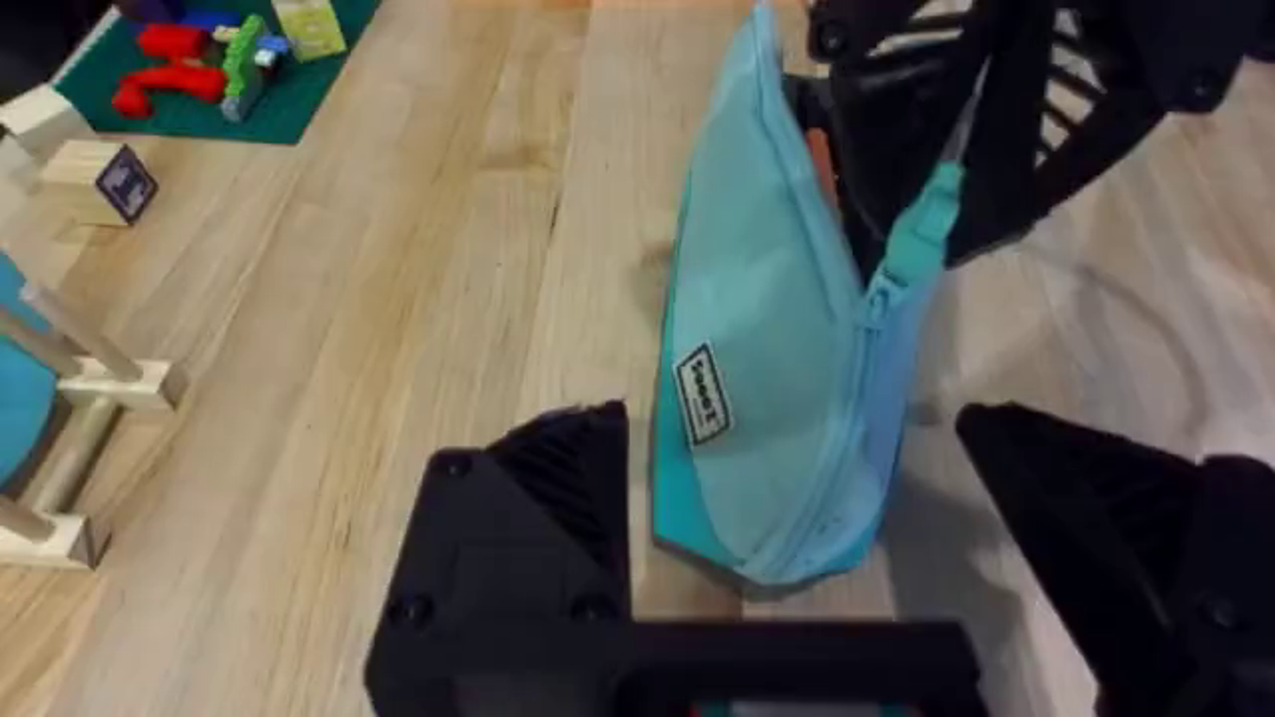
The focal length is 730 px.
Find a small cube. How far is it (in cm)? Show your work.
Location: (94, 178)
Opposite edges: (71, 216), (129, 147)
Apparent span = sqrt((129 - 71)^2 + (216 - 147)^2) = 90 px
Real span: about 4.5 cm
Depth = focal length * real span / apparent span = 730 * 4.5 / 90 = 36.5 cm
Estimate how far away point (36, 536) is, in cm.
25.1
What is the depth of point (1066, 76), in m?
0.17
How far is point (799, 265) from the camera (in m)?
0.21
